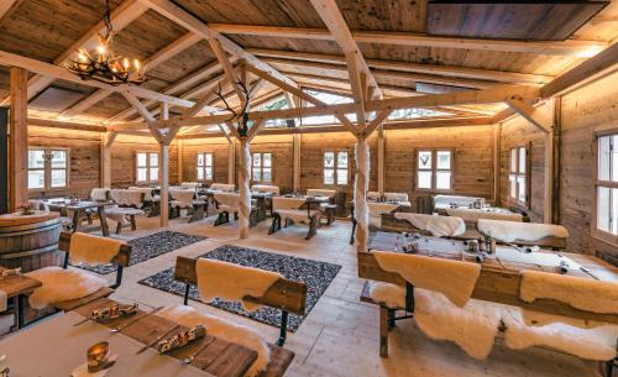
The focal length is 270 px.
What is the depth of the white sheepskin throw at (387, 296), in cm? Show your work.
Edge pixels: (369, 292), (405, 297)
Actual size ≈ 30.8 cm
Size in pixels = sqrt((405 - 369)^2 + (297 - 292)^2) = 36 px
Depth = focal length * actual size / size in pixels = 270 * 30.8 / 36 = 231.0 cm
